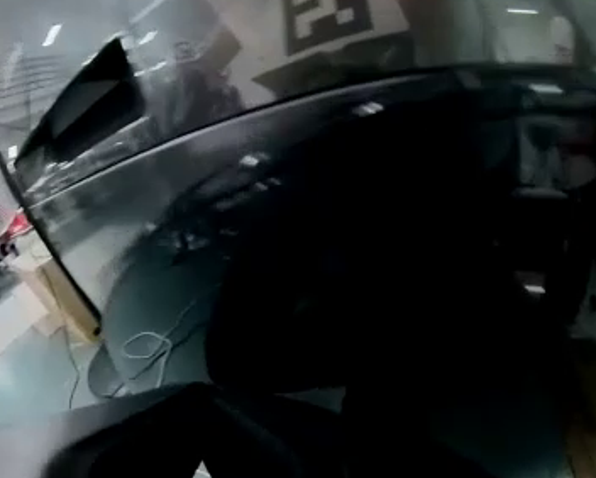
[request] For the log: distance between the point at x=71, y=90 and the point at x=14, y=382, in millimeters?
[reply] Around 1543mm.
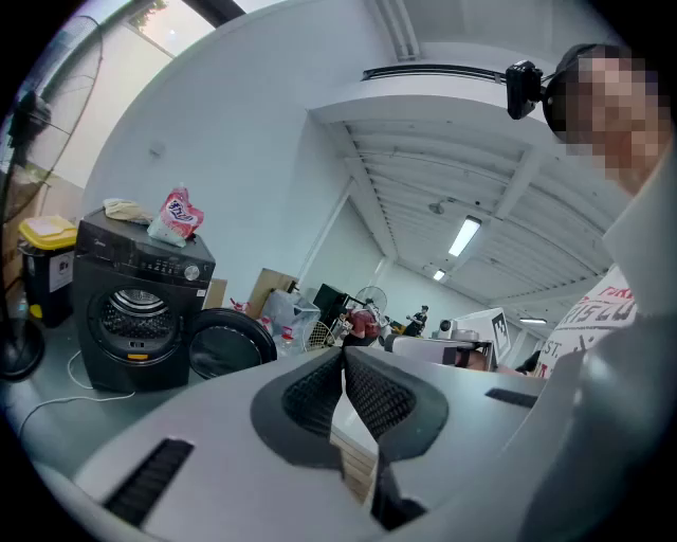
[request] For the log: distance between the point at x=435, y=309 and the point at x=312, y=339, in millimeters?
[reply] Around 4595mm.
